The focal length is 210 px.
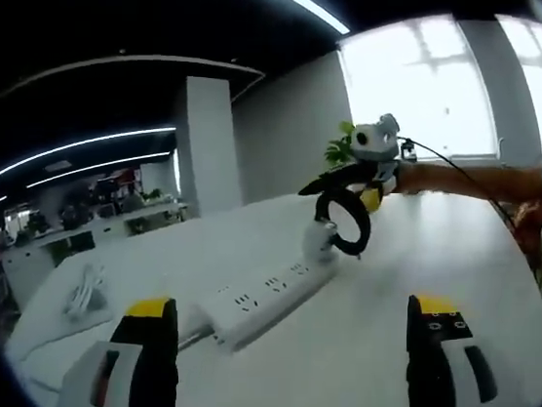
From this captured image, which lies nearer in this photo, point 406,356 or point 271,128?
point 406,356

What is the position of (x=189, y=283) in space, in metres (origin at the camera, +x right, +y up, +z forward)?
(-0.144, -0.138, 0.321)

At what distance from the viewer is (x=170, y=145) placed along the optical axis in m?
4.70

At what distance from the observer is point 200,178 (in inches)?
108.06

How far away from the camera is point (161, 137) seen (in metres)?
4.50

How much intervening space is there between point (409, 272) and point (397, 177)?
0.517 ft

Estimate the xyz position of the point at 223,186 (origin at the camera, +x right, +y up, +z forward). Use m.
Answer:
(-0.698, 0.242, 2.980)

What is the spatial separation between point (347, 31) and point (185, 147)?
2.63m

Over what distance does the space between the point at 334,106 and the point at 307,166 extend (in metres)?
0.92

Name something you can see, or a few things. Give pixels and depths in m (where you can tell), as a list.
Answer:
- white desk (355,350): 0.132 m
- coiled black cable (349,223)
- white charger block (319,240): 0.268 m
- long white power strip (273,296): 0.211 m

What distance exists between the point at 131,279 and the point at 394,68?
2.69 m

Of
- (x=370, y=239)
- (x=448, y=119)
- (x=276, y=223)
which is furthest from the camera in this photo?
(x=448, y=119)

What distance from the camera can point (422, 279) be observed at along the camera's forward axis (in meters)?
0.20

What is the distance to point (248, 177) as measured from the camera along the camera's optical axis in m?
3.84

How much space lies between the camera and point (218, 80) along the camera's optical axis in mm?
2773

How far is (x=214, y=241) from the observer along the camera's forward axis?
1.839 ft

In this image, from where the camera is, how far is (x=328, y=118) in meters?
2.42

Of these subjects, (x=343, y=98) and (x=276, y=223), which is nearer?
(x=276, y=223)
